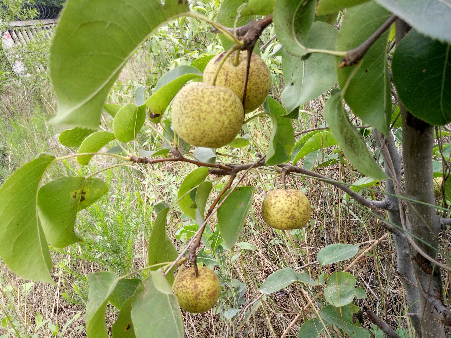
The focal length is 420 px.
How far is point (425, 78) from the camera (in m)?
0.29
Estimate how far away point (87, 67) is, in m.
0.22
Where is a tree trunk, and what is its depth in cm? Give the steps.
Pixel: (401, 241)
Endpoints: (377, 131), (419, 336)
Span in pixels = sqrt((419 - 377)^2 + (336 - 131)^2) = 209 px
True span: about 24.7 cm
Depth = focal length * true span / span in pixels = 420 * 24.7 / 209 = 49.6 cm
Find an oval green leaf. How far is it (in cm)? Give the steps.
Pixel: (309, 69)
Endpoints: (289, 110), (331, 25)
Span in pixels = sqrt((331 - 289)^2 + (110 - 25)^2) = 95 px
True span: about 7.5 cm
Depth = focal length * true span / span in pixels = 420 * 7.5 / 95 = 33.2 cm
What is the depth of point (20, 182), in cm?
34.8
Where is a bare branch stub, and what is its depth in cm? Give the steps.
Pixel: (365, 45)
Endpoints: (339, 67), (396, 16)
Span in pixels = sqrt((396 - 339)^2 + (67 - 16)^2) = 76 px
True span: about 4.5 cm
Depth = focal length * true span / span in pixels = 420 * 4.5 / 76 = 24.9 cm
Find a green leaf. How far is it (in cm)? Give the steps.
Pixel: (370, 66)
Endpoints: (361, 5), (372, 125)
Span in pixels = sqrt((372 - 361)^2 + (125 - 5)^2) = 121 px
True span: about 8.2 cm
Depth = focal length * true span / span in pixels = 420 * 8.2 / 121 = 28.5 cm
